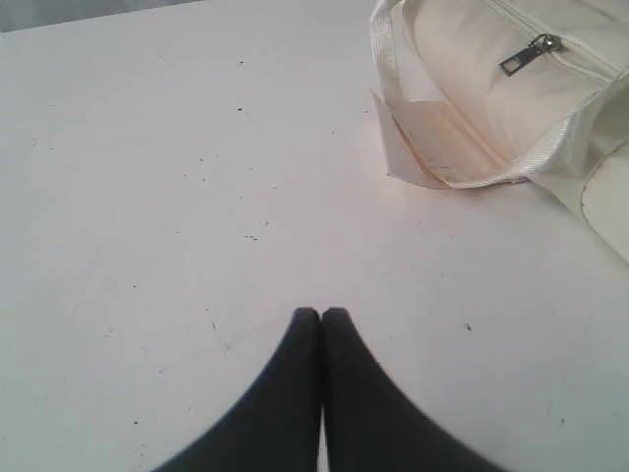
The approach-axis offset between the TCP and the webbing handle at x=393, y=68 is 36.7 cm.
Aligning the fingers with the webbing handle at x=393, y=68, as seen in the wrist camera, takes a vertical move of 4.1 cm up.
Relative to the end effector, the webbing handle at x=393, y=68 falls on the right.
